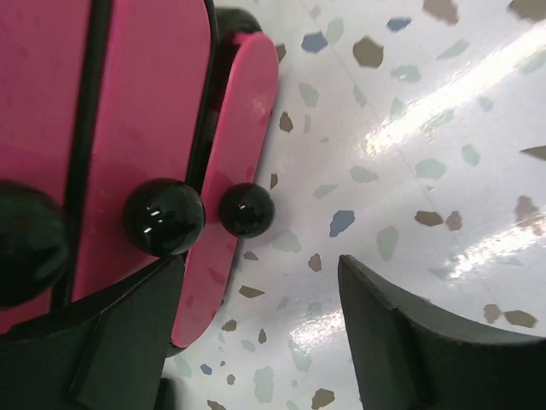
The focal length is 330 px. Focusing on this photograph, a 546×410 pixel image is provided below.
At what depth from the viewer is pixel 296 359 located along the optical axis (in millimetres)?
215

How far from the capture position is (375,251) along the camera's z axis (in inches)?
7.53

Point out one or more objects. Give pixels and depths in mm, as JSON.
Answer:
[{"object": "desk", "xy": [409, 128], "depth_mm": 180}, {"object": "pink panels", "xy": [145, 102], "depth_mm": 114}]

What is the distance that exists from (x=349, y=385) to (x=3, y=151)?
20.6cm

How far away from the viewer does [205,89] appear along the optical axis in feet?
0.464

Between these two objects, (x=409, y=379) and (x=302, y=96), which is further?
(x=302, y=96)

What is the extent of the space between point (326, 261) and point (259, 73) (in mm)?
114

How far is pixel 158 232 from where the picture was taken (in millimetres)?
118

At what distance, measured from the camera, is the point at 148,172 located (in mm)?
126

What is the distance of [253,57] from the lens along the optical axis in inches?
6.36

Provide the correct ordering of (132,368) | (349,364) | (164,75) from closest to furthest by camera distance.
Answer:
(132,368)
(164,75)
(349,364)

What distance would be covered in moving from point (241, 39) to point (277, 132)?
0.210 ft

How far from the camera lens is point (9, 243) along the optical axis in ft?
0.223

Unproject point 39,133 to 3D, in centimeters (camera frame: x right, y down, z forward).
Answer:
(-6.2, -1.9, 8.6)

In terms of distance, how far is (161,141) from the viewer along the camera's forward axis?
0.127 meters

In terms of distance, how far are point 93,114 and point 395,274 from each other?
0.541 ft

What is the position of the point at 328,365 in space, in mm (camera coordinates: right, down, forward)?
(31, 98, 206)

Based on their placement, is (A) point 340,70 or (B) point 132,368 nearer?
(B) point 132,368
